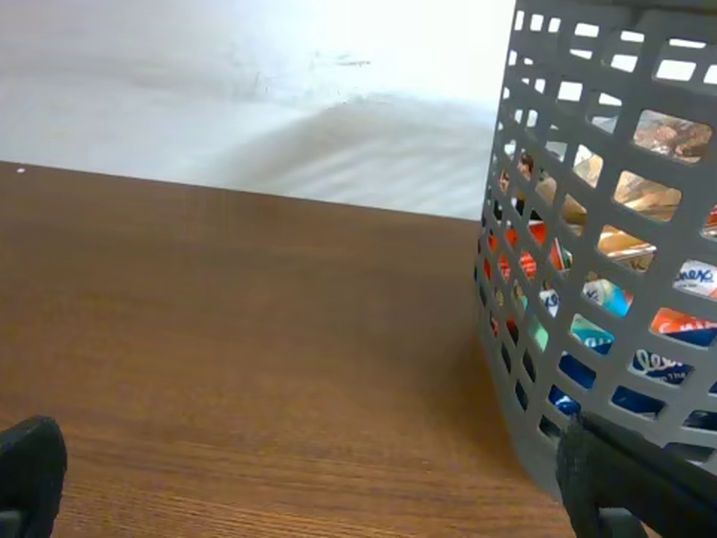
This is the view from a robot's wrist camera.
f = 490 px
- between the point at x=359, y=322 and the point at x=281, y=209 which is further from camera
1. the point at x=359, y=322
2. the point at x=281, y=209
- 2.
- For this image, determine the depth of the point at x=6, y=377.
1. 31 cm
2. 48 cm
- 1.
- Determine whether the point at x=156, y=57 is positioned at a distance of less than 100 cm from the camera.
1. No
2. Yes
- 2.
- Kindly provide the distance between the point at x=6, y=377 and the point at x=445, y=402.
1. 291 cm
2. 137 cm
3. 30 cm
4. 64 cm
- 3.
